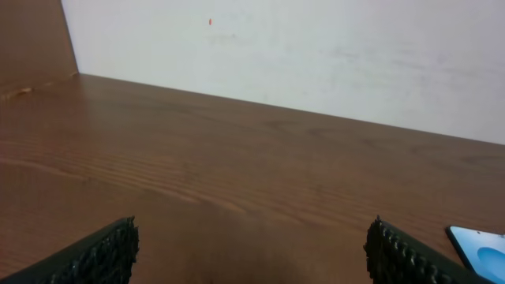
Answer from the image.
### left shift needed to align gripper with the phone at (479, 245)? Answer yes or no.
No

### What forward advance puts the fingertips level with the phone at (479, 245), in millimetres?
151

